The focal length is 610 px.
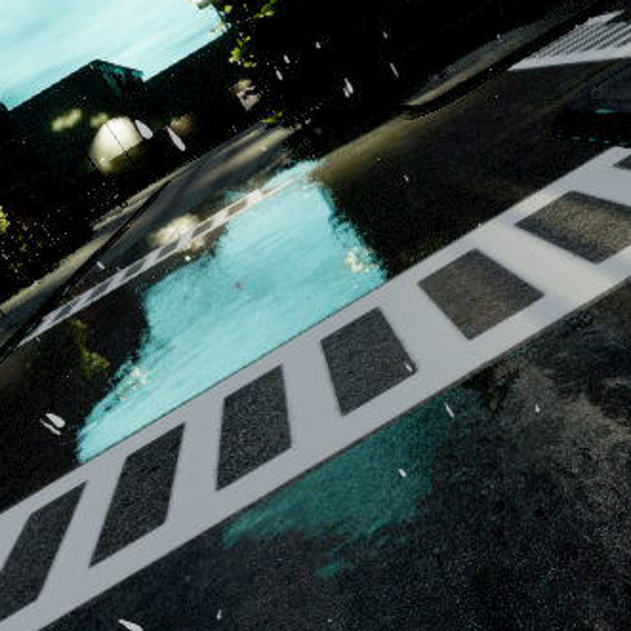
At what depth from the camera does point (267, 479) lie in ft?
19.1

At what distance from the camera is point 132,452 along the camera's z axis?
8.01m

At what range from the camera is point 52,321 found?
69.5ft

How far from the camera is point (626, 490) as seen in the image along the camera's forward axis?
146 inches

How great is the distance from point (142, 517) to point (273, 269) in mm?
5980

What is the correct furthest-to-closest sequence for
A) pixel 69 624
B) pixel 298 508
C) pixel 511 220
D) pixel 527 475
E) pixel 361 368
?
pixel 511 220, pixel 361 368, pixel 69 624, pixel 298 508, pixel 527 475

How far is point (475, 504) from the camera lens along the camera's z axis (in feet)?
13.9

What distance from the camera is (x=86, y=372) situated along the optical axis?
41.5ft

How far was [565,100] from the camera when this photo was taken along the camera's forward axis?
10.8m

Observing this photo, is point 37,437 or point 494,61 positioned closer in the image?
point 37,437

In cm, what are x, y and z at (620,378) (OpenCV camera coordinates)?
(215, 41, 442)

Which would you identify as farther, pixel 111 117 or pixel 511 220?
pixel 111 117

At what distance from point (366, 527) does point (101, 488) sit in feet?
13.7

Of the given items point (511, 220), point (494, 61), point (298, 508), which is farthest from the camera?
point (494, 61)

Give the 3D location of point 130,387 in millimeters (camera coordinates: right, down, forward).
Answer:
(-3015, 1091, 10265)

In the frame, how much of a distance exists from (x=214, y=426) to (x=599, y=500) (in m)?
4.58

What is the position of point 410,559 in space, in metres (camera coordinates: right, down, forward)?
(0.60, 1.50, 4.18)

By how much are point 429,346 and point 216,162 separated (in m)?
44.4

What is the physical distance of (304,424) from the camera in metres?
6.29

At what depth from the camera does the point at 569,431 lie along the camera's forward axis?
429 centimetres

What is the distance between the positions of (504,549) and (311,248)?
817 cm

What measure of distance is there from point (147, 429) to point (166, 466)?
1.32 m

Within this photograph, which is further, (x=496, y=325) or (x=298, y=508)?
(x=496, y=325)
